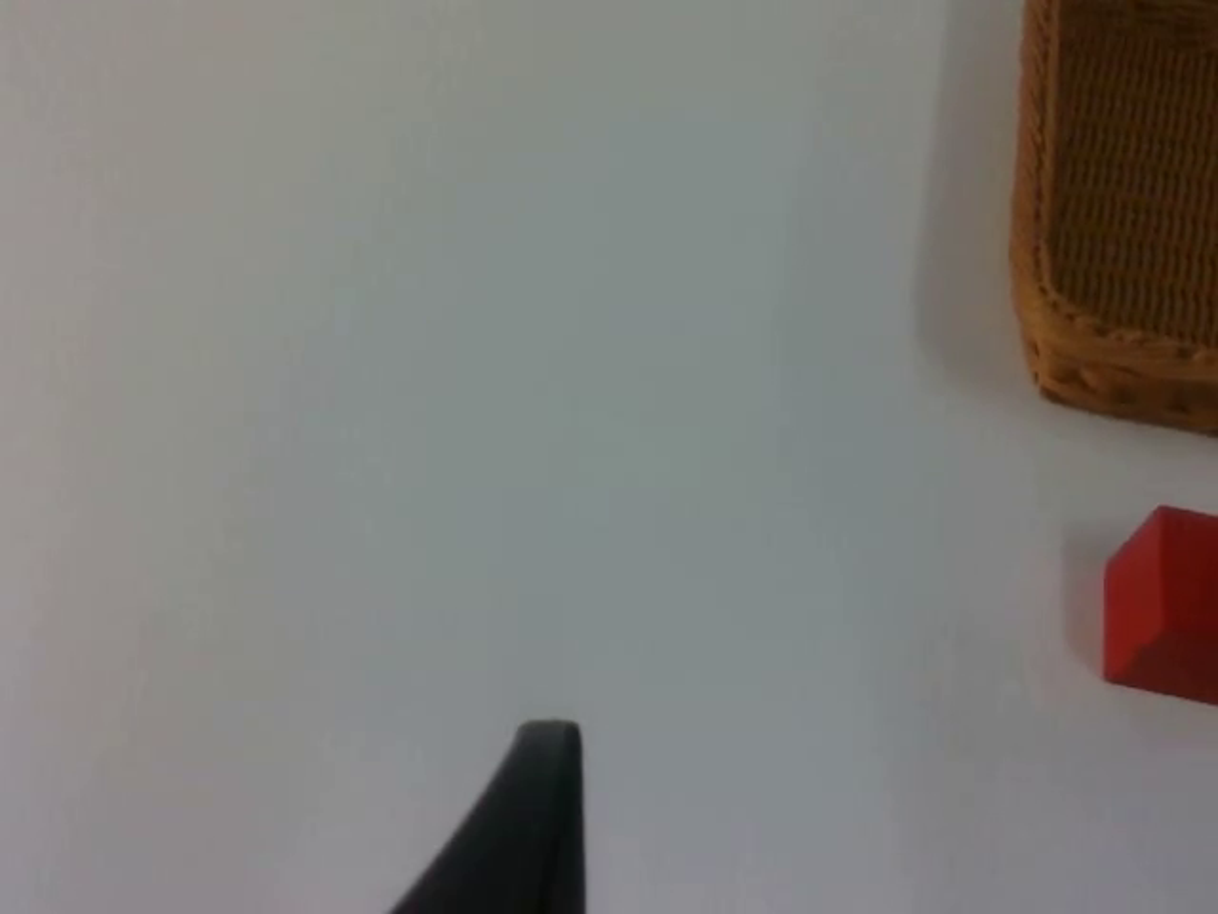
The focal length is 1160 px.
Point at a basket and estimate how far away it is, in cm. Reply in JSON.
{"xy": [1114, 237], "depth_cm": 53.0}
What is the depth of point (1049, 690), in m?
0.432
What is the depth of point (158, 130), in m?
0.538
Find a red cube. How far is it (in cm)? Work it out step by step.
Pixel: (1161, 579)
Endpoints: (1160, 509), (1160, 692)
Size in the image = 692 - 509 = 183 px
Actual size ~ 6.8 cm
Distance = focal length * actual size / size in the image = 1160 * 6.8 / 183 = 43.1 cm
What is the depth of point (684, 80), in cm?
57.9
